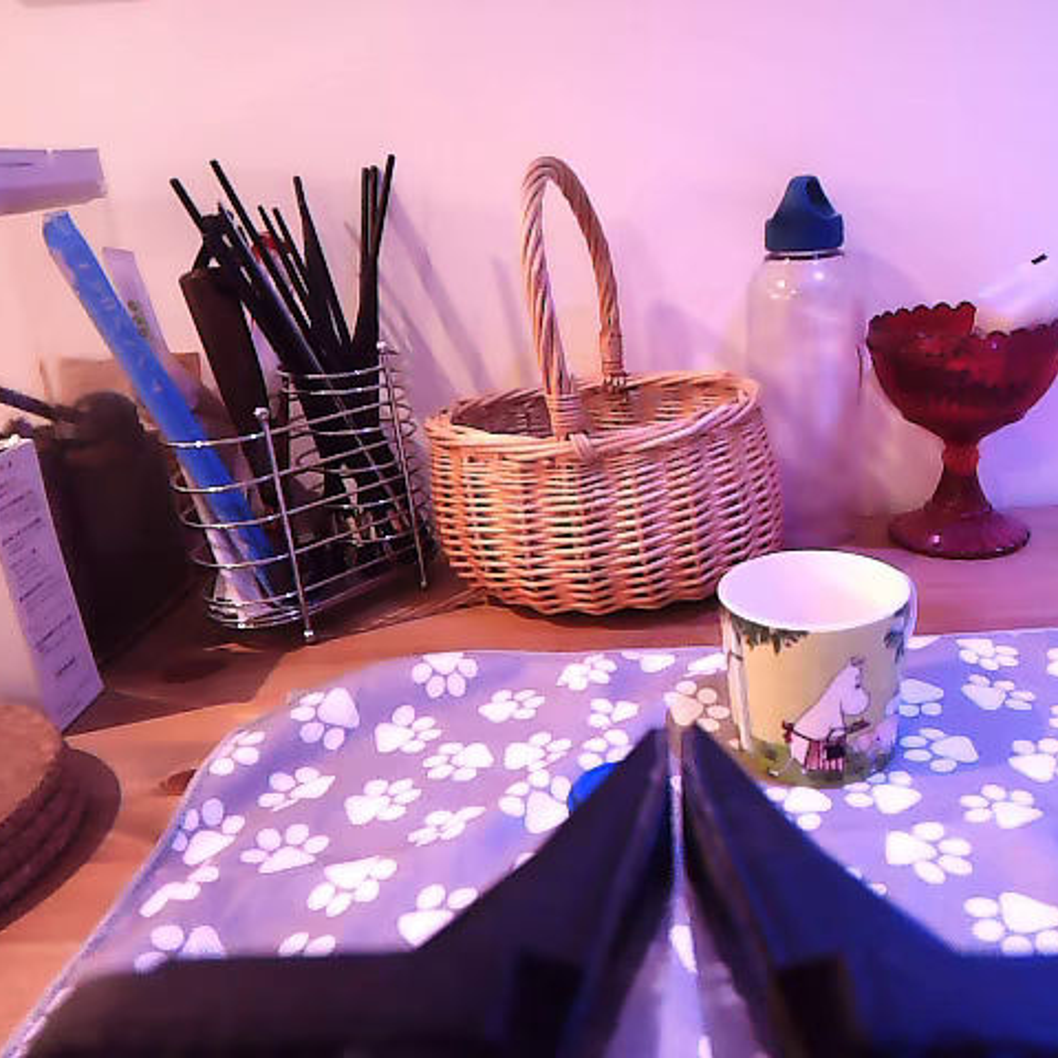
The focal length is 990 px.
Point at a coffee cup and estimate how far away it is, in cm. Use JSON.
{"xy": [816, 666], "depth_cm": 38.3}
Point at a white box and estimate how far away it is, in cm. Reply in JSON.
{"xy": [5, 578], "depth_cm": 48.1}
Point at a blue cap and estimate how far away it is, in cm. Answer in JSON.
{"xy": [805, 223], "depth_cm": 63.6}
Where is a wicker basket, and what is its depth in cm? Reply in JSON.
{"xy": [605, 492], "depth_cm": 55.1}
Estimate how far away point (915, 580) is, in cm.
61.7
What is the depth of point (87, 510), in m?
0.58
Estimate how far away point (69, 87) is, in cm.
68.0
